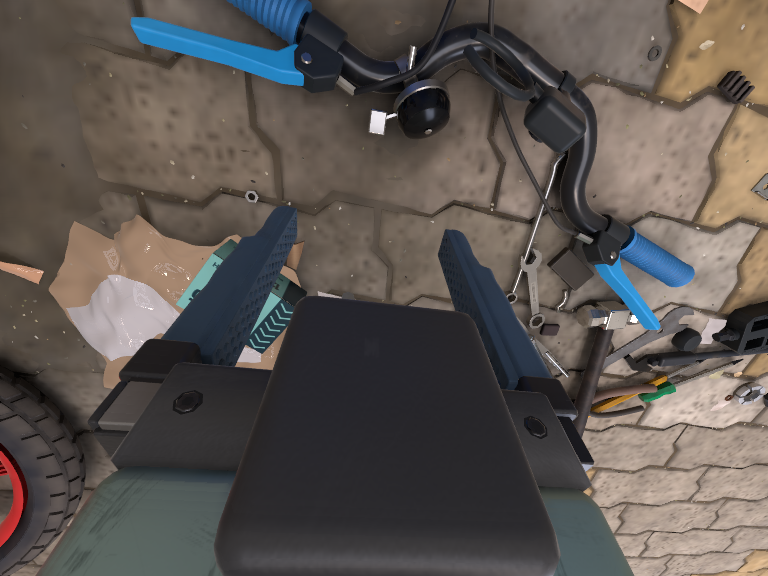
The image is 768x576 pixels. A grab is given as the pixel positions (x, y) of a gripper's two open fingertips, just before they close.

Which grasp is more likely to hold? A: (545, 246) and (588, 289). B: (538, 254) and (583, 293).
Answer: A

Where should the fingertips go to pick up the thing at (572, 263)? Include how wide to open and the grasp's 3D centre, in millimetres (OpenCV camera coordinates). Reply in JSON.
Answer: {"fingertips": [[551, 283], [586, 252]], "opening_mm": 50, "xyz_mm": [214, -23, 349]}

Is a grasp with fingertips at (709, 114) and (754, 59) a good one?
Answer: Yes

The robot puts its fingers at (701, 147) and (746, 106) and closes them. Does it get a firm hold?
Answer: No

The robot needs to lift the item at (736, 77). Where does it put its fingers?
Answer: [[714, 107], [749, 66]]

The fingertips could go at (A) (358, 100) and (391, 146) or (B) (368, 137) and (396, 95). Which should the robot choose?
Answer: A

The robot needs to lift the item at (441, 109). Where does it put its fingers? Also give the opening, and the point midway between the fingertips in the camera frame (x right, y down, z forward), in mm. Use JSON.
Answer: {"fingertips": [[386, 160], [391, 59]], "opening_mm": 72, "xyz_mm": [4, -146, 252]}

